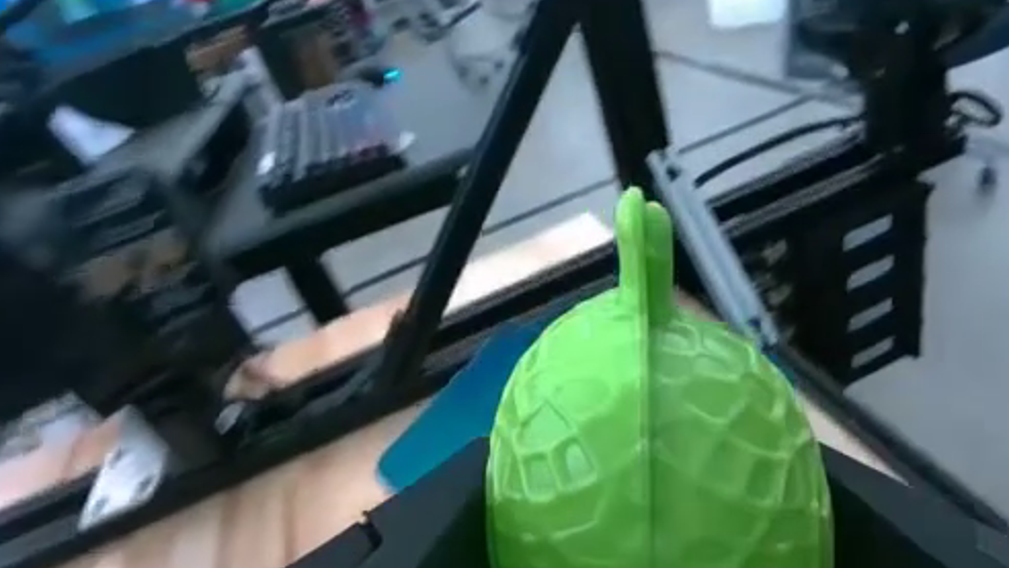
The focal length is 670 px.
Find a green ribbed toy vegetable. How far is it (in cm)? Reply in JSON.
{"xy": [659, 503], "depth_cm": 7.4}
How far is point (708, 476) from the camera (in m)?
0.074
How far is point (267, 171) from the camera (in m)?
0.694
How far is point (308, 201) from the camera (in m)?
0.692
